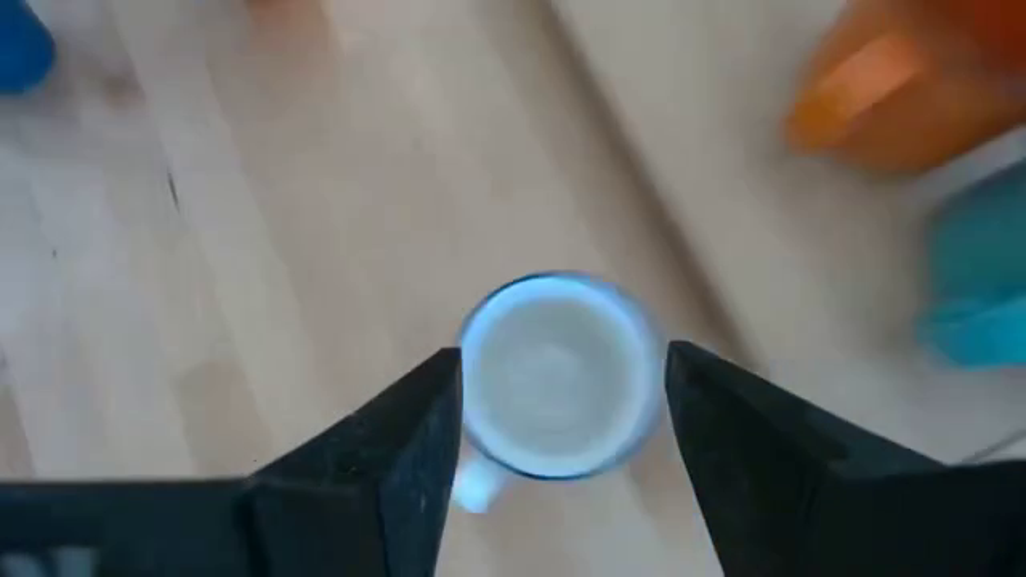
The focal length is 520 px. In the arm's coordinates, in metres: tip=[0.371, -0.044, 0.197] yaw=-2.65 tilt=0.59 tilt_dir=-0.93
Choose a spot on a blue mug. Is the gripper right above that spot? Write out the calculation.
Blue mug: at (973, 321)
Spot straight below the gripper: (564, 398)
Offset right in the picture ≈ 0.168 m
Offset up in the picture ≈ 0.029 m
Picture right, in the arm's axes = (cos(yaw), sin(yaw)) = (cos(-2.65), sin(-2.65)) = (-0.882, -0.472)
Picture up, in the arm's axes = (-sin(yaw), cos(yaw)) = (0.472, -0.882)
Move = offset right · picture right + offset up · picture up = 0.168 · (-0.882, -0.472) + 0.029 · (0.472, -0.882) = (-0.134, -0.105) m
Goal = tip + move = (0.371, -0.044) + (-0.134, -0.105) = (0.237, -0.149) m
Distance to move = √((-0.134)² + (-0.105)²) = 0.170 m
Lined up (within 0.02 m)? 0.170 ≥ 0.02, so no
